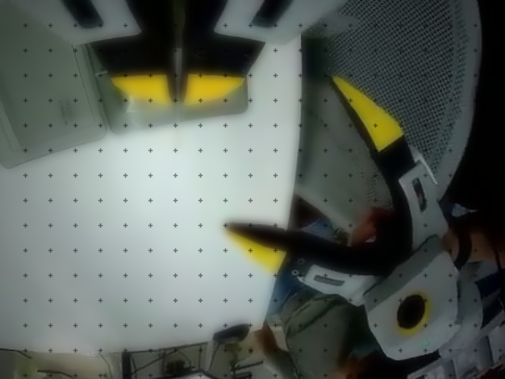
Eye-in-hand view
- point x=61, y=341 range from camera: 0.437 metres
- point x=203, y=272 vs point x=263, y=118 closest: point x=263, y=118
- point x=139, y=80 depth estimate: 0.082 metres
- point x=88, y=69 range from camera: 0.143 metres
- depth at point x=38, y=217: 0.231 metres
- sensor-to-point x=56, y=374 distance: 2.324 metres
